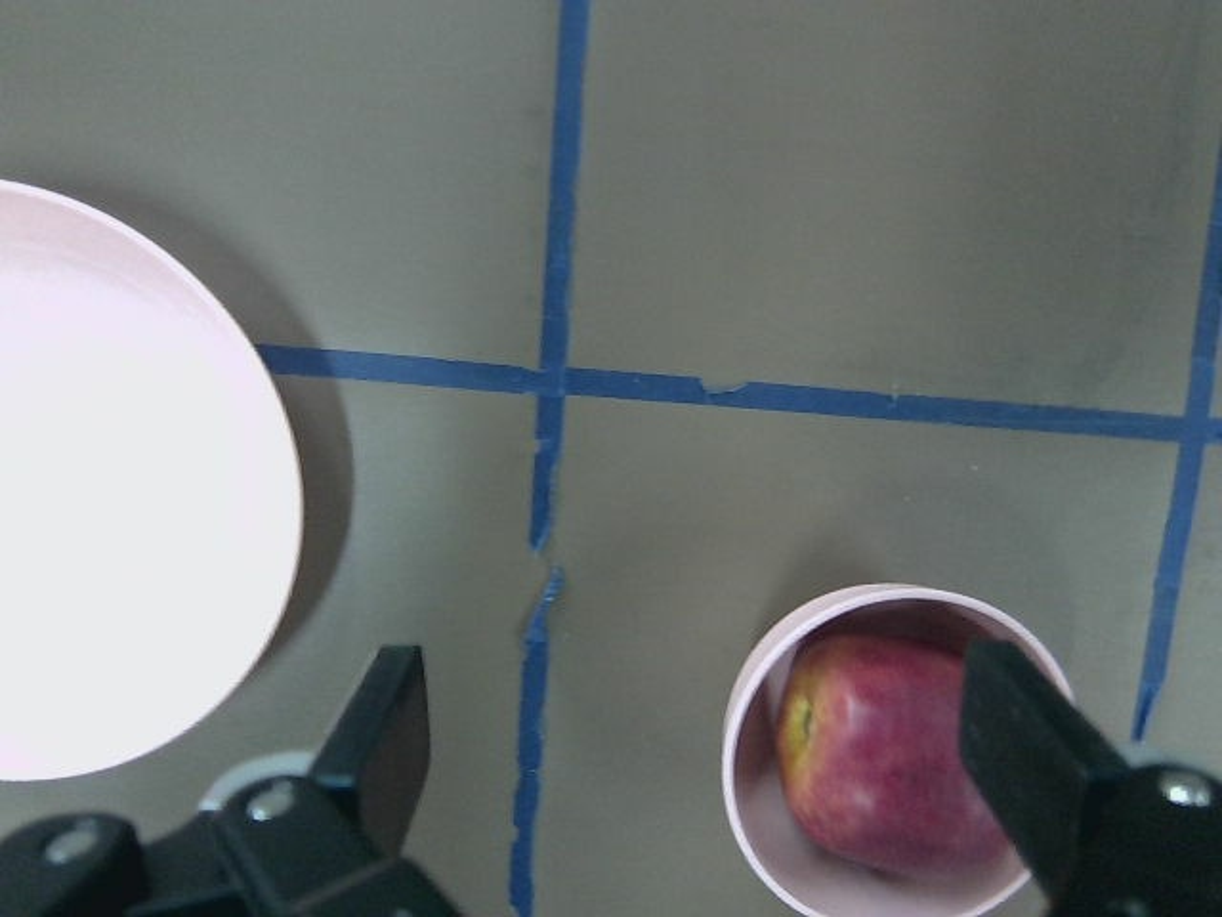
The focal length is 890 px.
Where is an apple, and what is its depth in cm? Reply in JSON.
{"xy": [881, 791], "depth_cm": 28.2}
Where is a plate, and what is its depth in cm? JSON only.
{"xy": [149, 472], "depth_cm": 31.3}
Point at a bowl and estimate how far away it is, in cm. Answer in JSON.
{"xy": [808, 877], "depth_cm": 30.1}
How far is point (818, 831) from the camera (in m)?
0.29
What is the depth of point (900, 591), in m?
0.32
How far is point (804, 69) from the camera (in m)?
0.31
